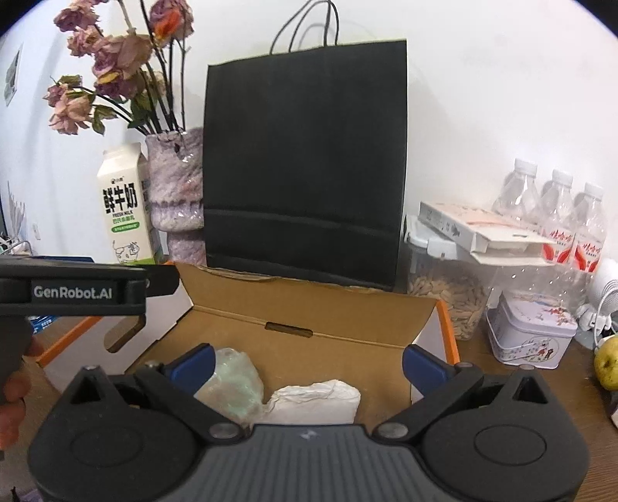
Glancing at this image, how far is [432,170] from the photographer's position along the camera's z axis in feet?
1.137

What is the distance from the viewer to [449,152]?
326 millimetres

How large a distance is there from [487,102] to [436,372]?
372 millimetres

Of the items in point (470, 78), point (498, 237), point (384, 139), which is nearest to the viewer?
point (498, 237)

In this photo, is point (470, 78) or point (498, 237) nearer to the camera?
point (498, 237)

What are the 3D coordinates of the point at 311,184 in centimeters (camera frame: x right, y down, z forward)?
(0.1, -10.2, 30.1)

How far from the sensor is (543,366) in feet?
0.835

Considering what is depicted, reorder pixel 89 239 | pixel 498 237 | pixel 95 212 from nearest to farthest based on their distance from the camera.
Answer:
pixel 498 237 < pixel 95 212 < pixel 89 239

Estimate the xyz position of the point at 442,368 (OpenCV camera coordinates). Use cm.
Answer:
(4.9, 3.3, 9.6)

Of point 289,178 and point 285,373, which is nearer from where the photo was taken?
point 285,373

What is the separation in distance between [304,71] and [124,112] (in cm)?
30.9

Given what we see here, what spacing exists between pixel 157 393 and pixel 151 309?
0.912ft

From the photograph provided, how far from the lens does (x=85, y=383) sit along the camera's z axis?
6.4 cm

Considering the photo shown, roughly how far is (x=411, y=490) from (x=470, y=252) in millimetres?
241

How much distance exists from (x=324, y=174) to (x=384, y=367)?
0.213 meters

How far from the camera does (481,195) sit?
13.12 inches

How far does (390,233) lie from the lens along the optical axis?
0.938 feet

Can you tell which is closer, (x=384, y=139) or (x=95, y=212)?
(x=384, y=139)

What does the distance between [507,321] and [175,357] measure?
14.90 inches

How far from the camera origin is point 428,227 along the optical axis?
30.7 cm

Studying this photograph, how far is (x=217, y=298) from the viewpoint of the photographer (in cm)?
35.2

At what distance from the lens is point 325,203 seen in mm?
303

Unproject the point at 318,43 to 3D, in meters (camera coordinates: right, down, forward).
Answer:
(0.013, -0.339, 0.312)
